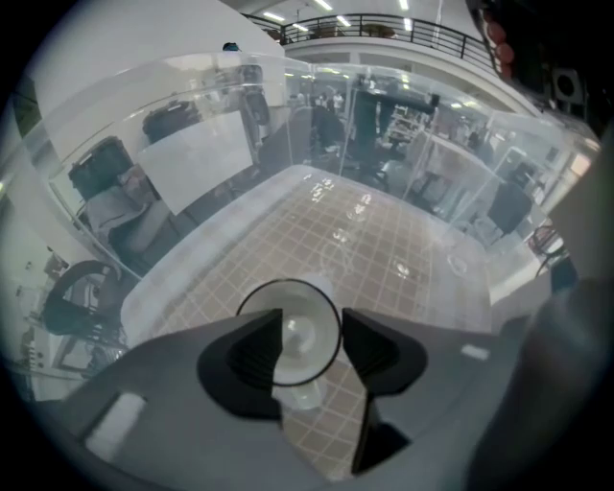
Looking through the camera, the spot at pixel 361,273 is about 22.3 cm away.
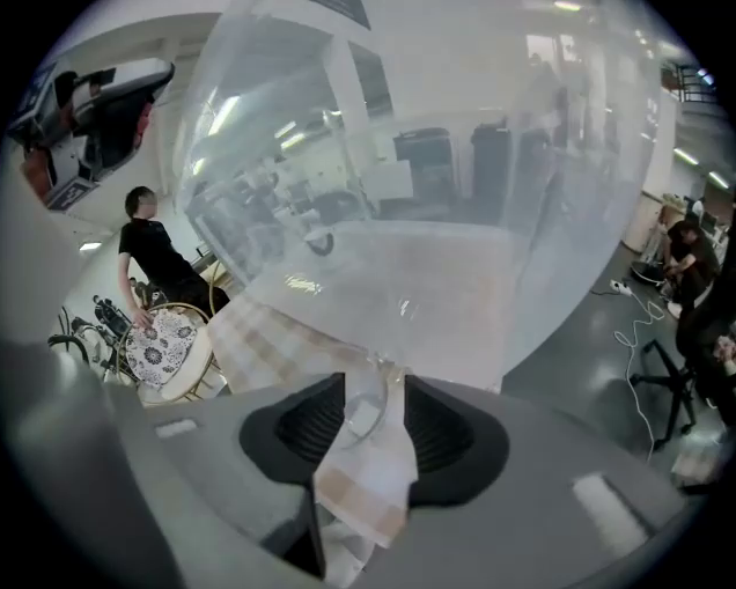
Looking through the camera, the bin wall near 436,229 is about 44.0 cm away.
